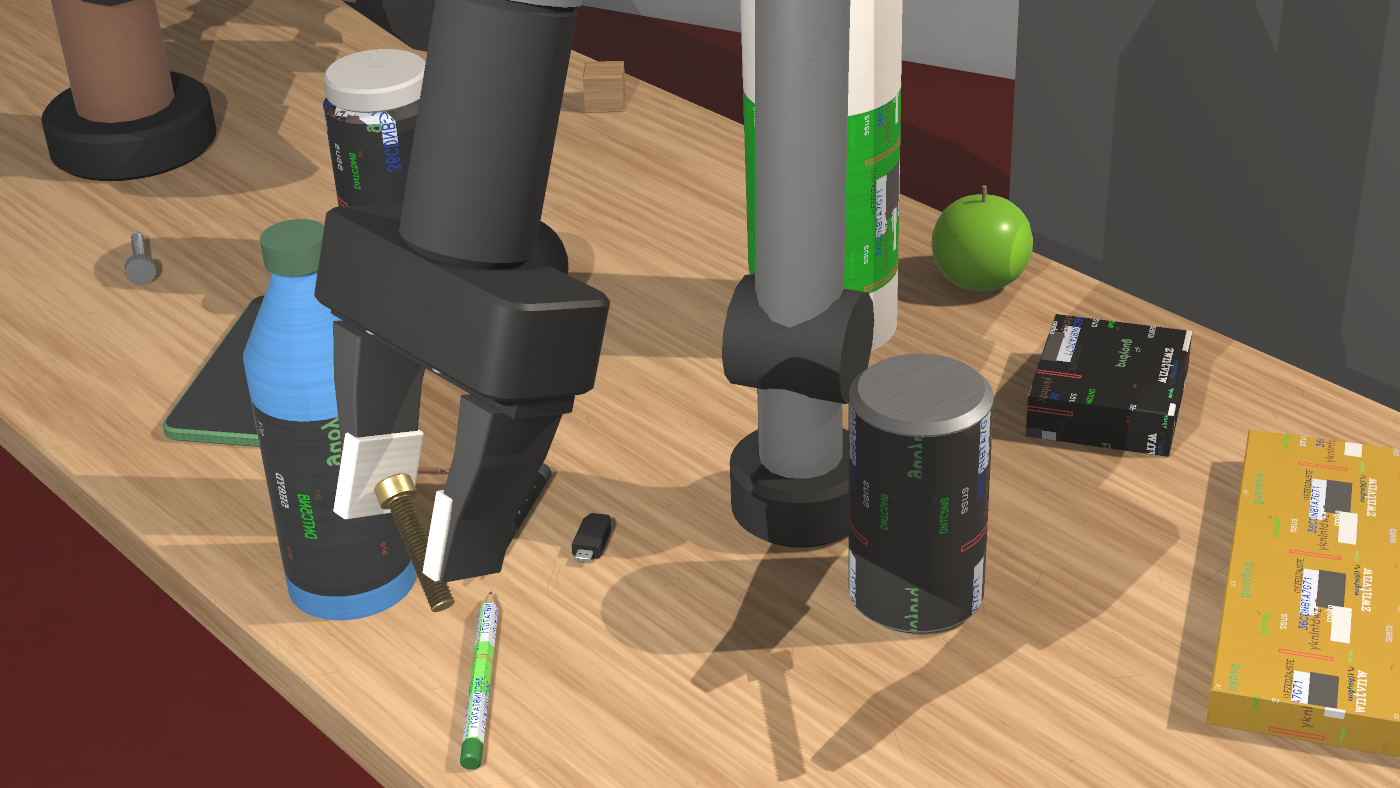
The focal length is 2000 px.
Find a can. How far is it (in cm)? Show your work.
Position in the image: (918, 491)
Endpoints: (919, 633), (921, 353)
Span in the image = √((921 − 919)² + (633 − 353)²) = 280 px
Actual span ≈ 13.4 cm
Distance from the camera = focal length × actual span / span in the image = 2000 × 13.4 / 280 = 95.7 cm
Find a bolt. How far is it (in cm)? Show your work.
Position in the image: (412, 533)
Endpoints: (389, 476), (442, 609)
Span in the image = √((442 − 389)² + (609 − 476)²) = 143 px
Actual span ≈ 4.6 cm
Distance from the camera = focal length × actual span / span in the image = 2000 × 4.6 / 143 = 64.3 cm
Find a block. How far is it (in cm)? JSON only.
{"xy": [604, 86], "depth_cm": 144.5}
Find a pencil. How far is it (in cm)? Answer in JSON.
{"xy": [479, 685], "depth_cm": 92.7}
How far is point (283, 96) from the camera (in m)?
1.50
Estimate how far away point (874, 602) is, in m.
0.95
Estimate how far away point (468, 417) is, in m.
0.58
